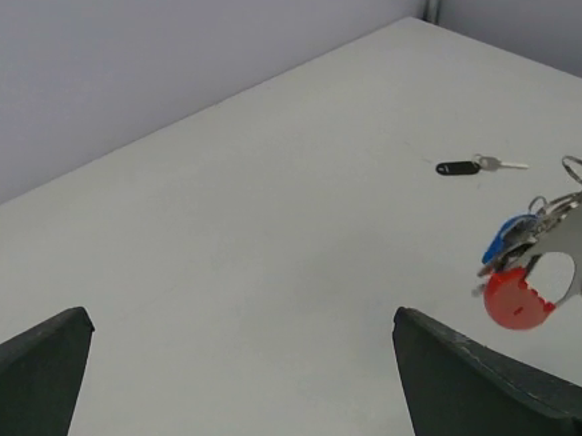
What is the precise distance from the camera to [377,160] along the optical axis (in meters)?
0.64

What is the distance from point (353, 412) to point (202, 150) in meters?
0.39

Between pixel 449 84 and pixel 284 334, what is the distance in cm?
47.1

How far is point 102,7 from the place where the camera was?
0.58 meters

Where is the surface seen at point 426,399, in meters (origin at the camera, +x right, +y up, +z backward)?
(0.032, -0.043, -0.124)

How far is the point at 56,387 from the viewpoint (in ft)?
0.39

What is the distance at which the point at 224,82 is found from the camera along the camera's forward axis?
2.460 feet

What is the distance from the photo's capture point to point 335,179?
0.62 m

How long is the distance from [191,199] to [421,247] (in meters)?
0.26

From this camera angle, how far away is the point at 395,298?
490 millimetres

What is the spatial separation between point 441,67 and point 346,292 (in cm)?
45.1

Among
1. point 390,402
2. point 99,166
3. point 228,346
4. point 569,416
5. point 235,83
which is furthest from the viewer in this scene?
point 235,83

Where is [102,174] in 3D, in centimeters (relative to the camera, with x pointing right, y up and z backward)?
(-23.6, 5.5, -64.3)

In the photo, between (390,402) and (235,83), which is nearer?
(390,402)

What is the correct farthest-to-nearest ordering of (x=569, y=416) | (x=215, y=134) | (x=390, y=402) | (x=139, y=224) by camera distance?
1. (x=215, y=134)
2. (x=139, y=224)
3. (x=390, y=402)
4. (x=569, y=416)

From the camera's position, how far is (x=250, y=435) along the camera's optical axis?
394 mm

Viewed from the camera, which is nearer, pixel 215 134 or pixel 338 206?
pixel 338 206

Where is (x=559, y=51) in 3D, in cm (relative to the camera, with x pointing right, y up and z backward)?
(39.4, 24.3, -82.3)

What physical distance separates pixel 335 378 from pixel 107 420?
19.1cm

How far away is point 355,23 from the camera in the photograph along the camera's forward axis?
0.87 metres

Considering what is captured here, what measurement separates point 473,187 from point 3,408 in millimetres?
575

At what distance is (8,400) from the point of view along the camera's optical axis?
94 mm
